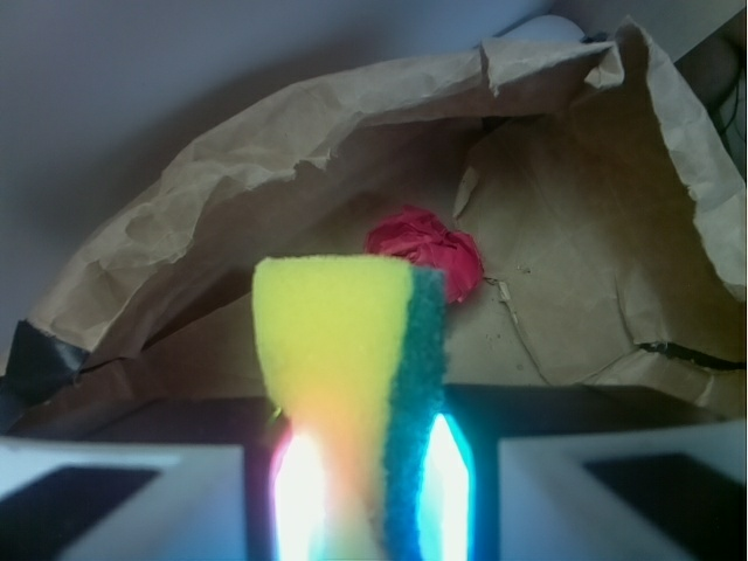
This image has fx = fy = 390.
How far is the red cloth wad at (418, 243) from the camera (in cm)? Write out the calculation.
Physical size ≈ 6.1 cm
Opposite edges: (382, 221), (480, 281)
Size in pixels = √((480 − 382)² + (281 − 221)²) = 115 px
Depth = focal length × physical size / size in pixels = 390 × 6.1 / 115 = 20.7 cm
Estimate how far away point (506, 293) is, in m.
0.237
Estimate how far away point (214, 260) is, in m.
0.219
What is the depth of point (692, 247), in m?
0.181
